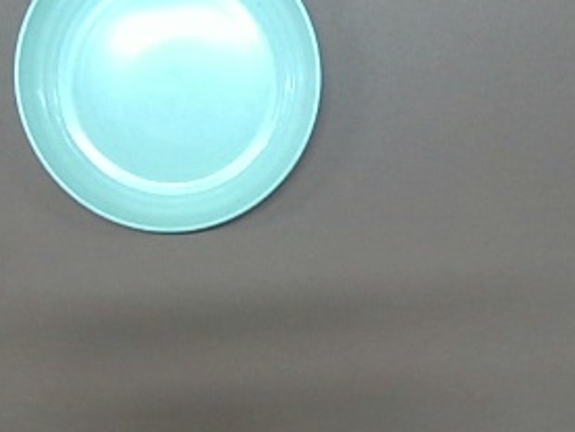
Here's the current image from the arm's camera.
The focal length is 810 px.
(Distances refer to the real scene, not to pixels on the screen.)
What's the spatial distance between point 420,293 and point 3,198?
30 cm
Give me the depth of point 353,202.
55 cm
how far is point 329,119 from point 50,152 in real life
19 cm
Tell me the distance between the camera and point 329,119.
55 cm
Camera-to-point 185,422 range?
57 cm
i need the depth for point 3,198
54 cm
